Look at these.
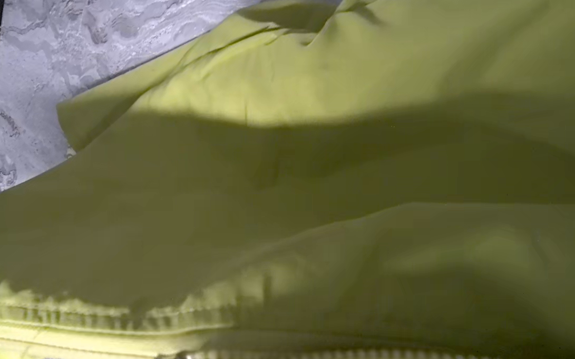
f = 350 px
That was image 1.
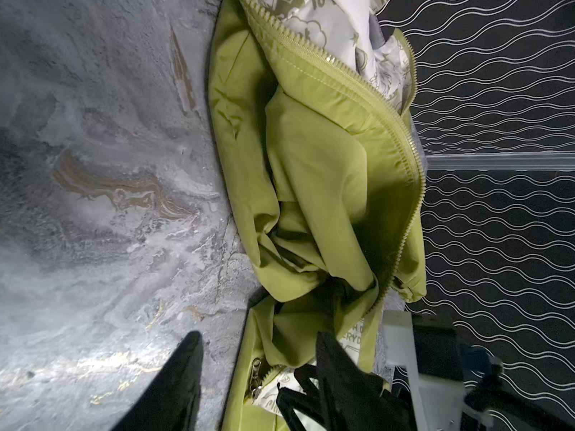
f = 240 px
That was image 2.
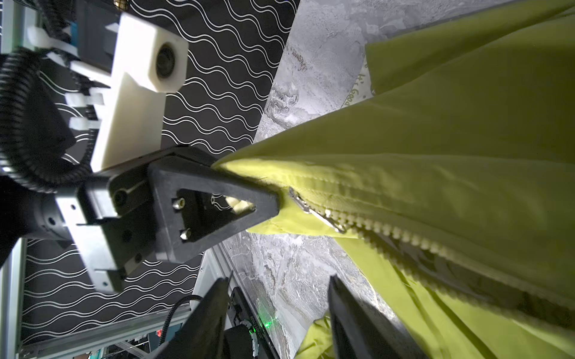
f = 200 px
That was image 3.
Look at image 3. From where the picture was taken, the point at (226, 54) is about 46 cm away.
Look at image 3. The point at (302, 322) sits 32 cm from the camera.
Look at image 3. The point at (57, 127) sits 15 cm from the camera.
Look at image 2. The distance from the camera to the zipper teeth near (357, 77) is 17 cm.
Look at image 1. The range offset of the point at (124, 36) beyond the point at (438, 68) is 17 cm.
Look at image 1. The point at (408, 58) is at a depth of 19 cm.
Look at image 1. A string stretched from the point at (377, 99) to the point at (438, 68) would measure 3 cm.
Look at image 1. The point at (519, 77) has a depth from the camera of 18 cm.
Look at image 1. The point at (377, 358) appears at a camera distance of 10 cm.
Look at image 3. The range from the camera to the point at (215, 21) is 42 cm.
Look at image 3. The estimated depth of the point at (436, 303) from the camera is 19 cm.
